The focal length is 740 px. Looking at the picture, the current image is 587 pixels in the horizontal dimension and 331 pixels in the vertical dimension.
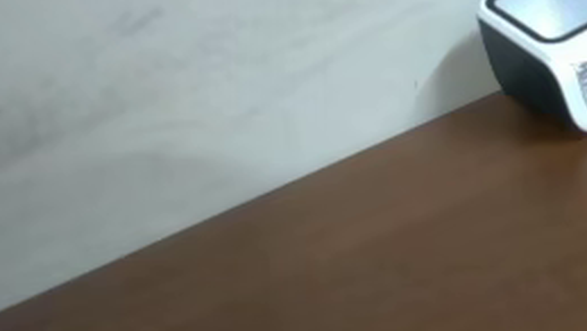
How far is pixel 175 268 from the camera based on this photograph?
0.585 meters

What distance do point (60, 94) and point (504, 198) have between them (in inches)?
13.95

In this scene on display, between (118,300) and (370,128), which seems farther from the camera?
(370,128)

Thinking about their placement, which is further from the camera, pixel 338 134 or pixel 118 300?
pixel 338 134

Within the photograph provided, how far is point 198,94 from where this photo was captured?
2.012 feet

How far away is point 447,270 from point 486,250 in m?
0.027

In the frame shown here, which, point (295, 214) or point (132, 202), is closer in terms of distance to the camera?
point (295, 214)

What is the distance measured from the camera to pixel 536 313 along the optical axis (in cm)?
36.6

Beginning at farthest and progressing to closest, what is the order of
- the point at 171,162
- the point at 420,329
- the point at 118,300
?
1. the point at 171,162
2. the point at 118,300
3. the point at 420,329

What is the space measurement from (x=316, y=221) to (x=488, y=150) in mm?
140

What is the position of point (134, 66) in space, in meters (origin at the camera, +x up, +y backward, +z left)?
(0.076, -0.601, 0.124)

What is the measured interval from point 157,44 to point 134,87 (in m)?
0.040

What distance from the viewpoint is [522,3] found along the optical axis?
21.39 inches

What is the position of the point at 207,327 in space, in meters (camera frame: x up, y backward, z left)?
(-0.108, -0.487, 0.057)

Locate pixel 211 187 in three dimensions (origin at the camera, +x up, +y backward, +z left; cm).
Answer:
(-2.0, -64.1, 6.9)

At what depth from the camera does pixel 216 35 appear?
0.598 m

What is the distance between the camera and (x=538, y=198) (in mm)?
461

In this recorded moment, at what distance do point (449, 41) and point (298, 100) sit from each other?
136 mm

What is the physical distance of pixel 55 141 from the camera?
0.616m

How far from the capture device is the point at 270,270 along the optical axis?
0.519 metres

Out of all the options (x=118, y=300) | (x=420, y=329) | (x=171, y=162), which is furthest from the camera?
(x=171, y=162)

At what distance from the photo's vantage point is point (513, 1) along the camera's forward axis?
548 mm

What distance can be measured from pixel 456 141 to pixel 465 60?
0.275 ft
